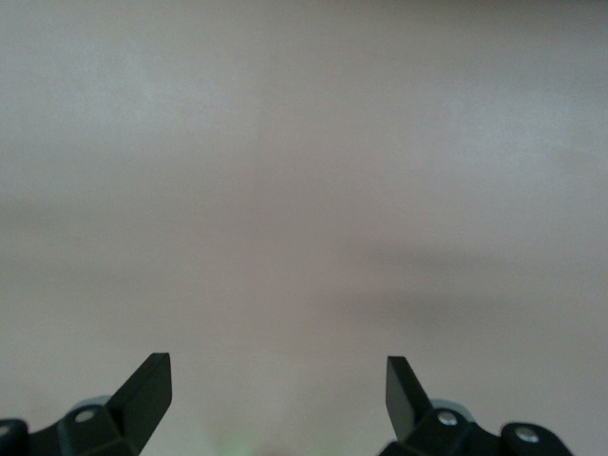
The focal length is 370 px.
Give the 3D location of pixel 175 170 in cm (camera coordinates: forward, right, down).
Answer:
(56.7, -20.3, -9.1)

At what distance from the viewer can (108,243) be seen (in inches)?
23.08

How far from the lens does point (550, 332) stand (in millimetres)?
644

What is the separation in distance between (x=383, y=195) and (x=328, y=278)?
0.535 ft

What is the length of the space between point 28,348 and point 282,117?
57.5 centimetres

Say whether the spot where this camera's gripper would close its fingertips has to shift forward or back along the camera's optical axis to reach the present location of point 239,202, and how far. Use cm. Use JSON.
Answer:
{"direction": "forward", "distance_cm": 41.6}

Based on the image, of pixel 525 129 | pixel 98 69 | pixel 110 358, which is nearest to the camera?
pixel 98 69

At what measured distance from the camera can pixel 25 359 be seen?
62.1 centimetres

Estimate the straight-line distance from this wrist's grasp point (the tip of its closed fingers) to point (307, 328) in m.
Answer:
0.475

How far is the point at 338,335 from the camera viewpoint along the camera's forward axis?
631mm

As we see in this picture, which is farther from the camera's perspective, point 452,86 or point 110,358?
point 110,358

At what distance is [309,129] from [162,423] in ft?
1.878

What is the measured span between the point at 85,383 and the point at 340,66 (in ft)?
2.221

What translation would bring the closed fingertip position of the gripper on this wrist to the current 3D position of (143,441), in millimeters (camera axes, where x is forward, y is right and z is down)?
(-40, -44, 12)

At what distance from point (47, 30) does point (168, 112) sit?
20.0 cm

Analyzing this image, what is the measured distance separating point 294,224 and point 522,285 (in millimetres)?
404

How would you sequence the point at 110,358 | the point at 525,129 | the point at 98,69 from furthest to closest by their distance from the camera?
1. the point at 110,358
2. the point at 525,129
3. the point at 98,69

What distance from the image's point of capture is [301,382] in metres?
0.647

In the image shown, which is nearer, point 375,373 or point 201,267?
point 201,267

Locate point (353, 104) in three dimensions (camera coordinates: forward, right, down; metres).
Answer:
(0.556, 0.072, -0.189)

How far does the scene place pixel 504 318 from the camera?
636 millimetres

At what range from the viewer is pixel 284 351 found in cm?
63.4

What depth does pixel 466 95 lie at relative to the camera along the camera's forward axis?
0.560 m

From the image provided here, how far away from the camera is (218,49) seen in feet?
1.756

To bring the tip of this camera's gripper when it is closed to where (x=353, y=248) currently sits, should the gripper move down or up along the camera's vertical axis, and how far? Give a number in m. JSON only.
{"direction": "up", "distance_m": 0.029}

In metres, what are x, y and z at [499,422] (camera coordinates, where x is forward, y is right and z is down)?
(0.677, 0.358, 0.359)

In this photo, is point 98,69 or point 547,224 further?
point 547,224
